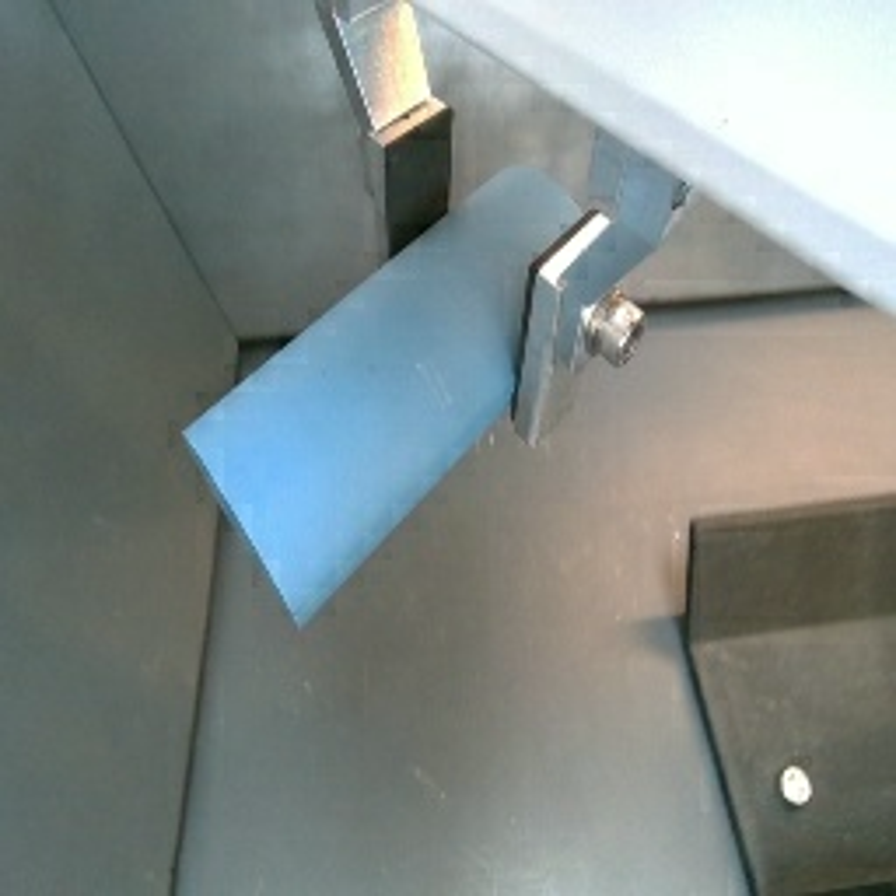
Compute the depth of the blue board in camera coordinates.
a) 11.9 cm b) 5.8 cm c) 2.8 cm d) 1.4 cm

a)

